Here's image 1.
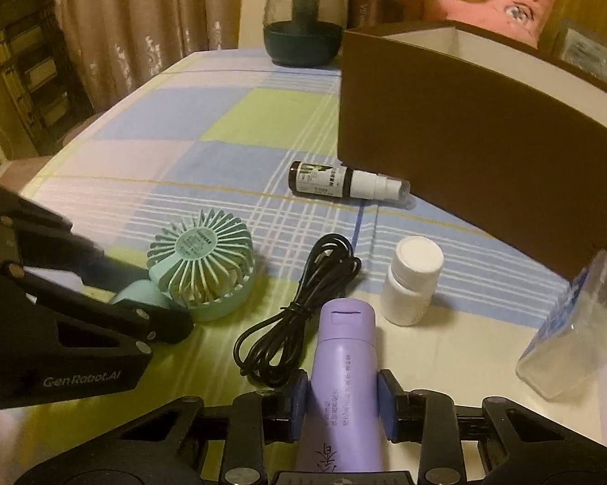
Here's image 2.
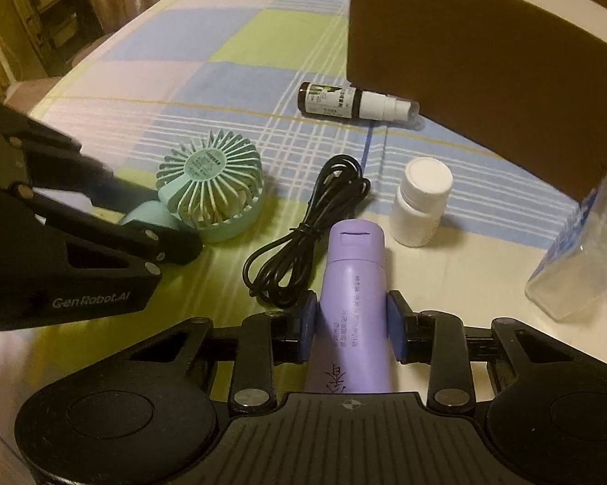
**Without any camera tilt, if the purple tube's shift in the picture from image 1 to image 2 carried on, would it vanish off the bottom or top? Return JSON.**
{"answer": "top"}

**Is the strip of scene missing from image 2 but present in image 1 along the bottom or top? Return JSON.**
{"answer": "top"}

